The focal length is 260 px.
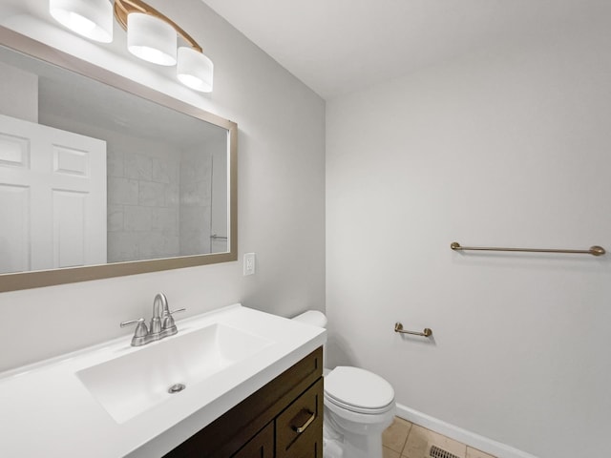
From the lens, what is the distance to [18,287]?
2.39 feet

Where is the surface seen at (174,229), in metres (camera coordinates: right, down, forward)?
(-0.56, 0.00, 1.12)

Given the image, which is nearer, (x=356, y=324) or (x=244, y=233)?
(x=244, y=233)

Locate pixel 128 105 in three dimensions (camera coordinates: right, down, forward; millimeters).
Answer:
(-662, -462, 978)

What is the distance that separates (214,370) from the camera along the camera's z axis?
1009mm

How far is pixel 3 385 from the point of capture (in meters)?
0.67

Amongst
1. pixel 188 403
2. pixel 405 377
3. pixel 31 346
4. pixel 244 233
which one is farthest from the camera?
pixel 405 377

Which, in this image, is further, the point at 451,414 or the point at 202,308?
the point at 451,414

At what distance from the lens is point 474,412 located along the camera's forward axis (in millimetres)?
1561

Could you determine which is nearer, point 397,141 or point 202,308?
point 202,308

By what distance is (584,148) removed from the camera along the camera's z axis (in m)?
1.28

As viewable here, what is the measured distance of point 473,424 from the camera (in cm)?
157

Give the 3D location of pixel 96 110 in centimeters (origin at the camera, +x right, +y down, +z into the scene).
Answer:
(-72, -41, 90)

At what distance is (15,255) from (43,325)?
225 mm

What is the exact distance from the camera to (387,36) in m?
1.44

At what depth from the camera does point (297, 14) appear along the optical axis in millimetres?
1292

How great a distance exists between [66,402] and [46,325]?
0.31m

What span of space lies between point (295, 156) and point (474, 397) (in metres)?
1.86

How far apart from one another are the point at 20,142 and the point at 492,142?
6.67ft

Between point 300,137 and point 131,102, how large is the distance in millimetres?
1060

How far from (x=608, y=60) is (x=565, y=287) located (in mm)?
1107

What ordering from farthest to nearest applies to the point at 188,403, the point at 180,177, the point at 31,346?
the point at 180,177, the point at 31,346, the point at 188,403

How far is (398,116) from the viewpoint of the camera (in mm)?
1789
